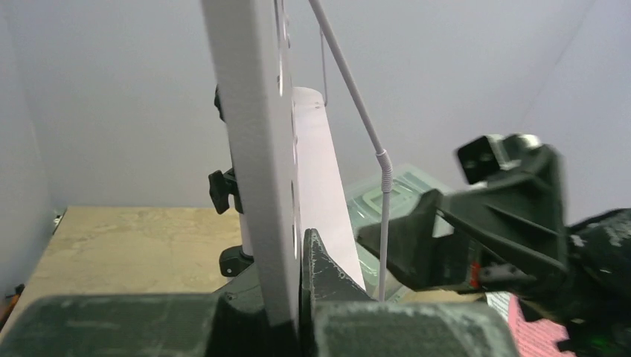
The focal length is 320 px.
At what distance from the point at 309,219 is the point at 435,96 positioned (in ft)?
2.28

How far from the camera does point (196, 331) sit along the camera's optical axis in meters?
0.03

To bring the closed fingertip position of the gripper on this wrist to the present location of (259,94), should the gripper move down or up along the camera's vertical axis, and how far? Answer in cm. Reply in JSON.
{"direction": "up", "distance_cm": 3.7}

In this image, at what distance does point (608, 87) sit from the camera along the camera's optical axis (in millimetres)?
737

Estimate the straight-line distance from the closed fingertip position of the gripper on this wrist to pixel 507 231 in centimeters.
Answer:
12.7

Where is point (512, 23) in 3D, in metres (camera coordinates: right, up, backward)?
(0.461, 0.374, -0.760)

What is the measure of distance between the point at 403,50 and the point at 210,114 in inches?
17.88

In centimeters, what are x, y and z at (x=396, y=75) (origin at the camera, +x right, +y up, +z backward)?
(18.3, 24.7, -75.9)

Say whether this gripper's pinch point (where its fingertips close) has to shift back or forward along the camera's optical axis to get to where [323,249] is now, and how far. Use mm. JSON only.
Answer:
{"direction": "back", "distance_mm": 35}

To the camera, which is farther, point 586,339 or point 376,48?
point 376,48

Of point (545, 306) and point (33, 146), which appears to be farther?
point (33, 146)

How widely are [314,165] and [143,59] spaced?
486 millimetres

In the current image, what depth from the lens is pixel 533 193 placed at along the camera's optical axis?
0.21 meters

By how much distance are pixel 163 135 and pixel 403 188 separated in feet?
1.77

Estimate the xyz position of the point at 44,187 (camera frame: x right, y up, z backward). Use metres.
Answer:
(-0.572, -0.015, -0.659)

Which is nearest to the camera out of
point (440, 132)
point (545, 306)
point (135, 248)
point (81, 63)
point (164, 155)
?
point (545, 306)

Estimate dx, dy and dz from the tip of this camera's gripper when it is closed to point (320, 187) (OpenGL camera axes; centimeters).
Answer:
(0.8, 1.8, -13.3)

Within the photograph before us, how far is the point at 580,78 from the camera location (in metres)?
0.80

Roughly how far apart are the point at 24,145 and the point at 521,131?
1.20m

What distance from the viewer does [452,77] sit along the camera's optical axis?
2.625ft

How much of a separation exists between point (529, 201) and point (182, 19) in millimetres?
618

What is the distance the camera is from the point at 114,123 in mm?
651

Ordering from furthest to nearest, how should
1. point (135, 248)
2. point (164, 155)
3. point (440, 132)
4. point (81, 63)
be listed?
point (440, 132), point (164, 155), point (135, 248), point (81, 63)

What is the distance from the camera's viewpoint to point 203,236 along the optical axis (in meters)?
0.74

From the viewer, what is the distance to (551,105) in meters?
0.86

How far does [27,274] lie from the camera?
57.8 cm

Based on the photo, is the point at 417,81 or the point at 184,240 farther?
the point at 417,81
